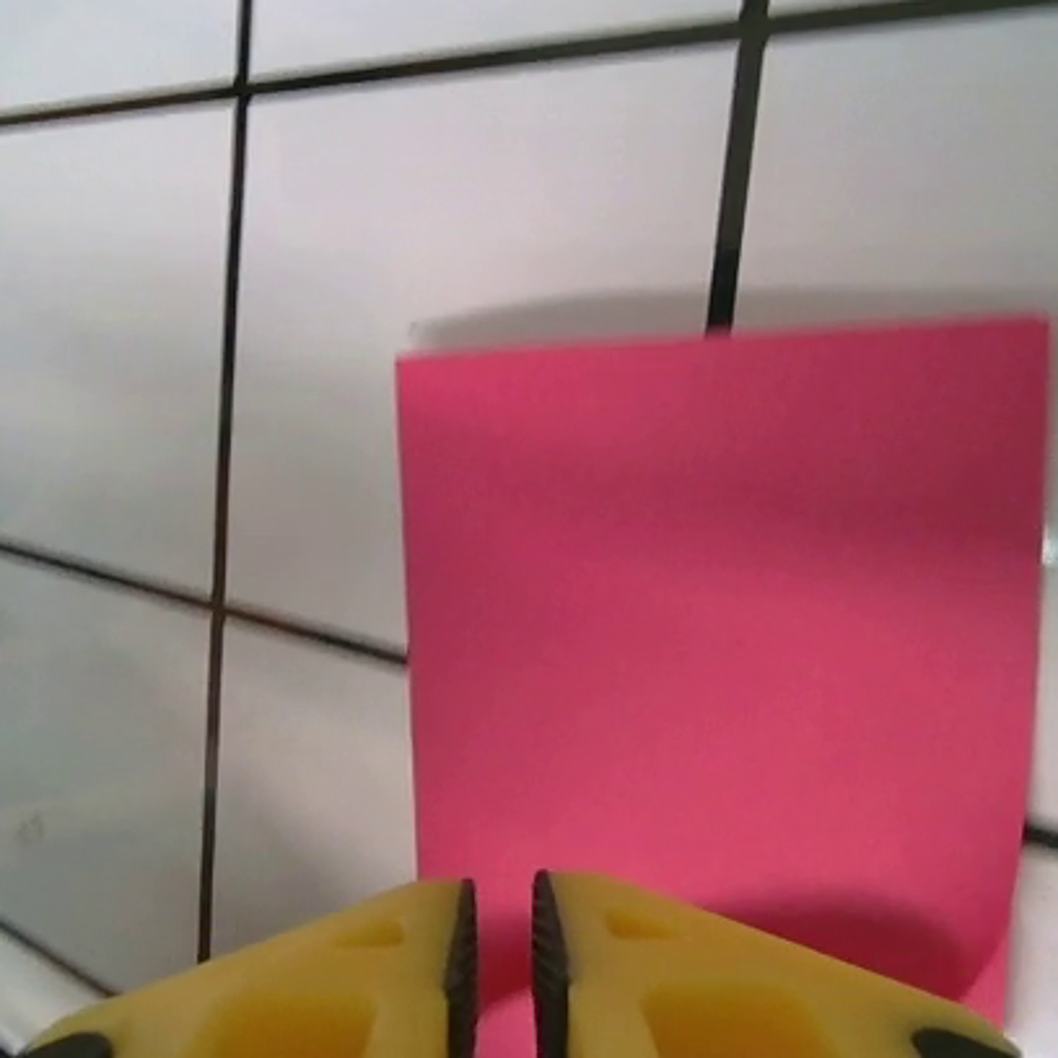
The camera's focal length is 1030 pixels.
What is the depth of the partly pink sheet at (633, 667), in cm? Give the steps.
Real size: about 9.7 cm
Opposite edges: (413, 667), (1035, 667)
Size in the image = 1035 - 413 = 622 px
Distance = focal length * real size / size in the image = 1030 * 9.7 / 622 = 16.1 cm
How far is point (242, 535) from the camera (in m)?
0.20
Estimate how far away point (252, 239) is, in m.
0.19
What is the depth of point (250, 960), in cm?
7.3
